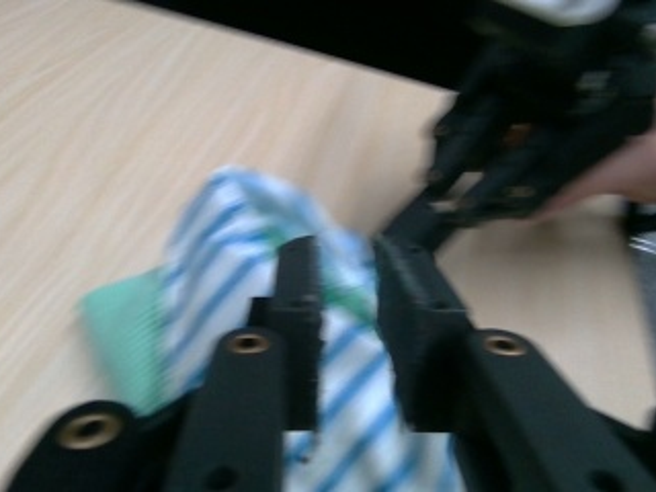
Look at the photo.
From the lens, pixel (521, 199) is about 18.1 cm away.
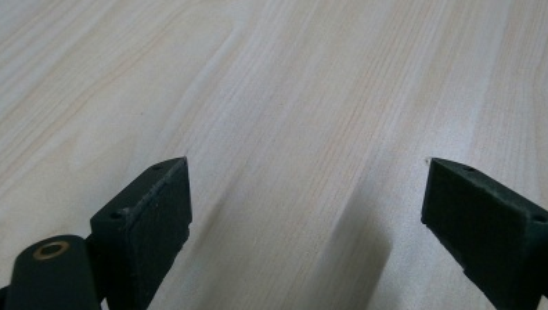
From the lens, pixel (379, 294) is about 11.0 cm away.
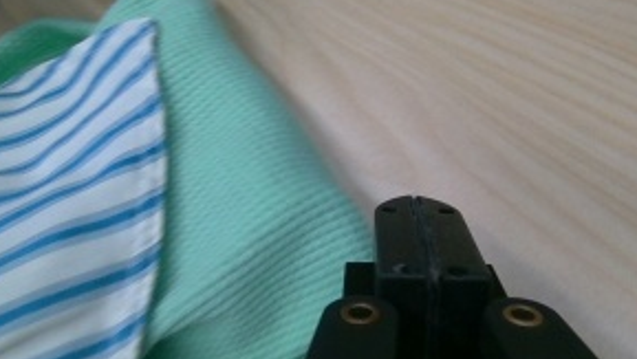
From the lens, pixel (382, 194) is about 15.1 cm away.
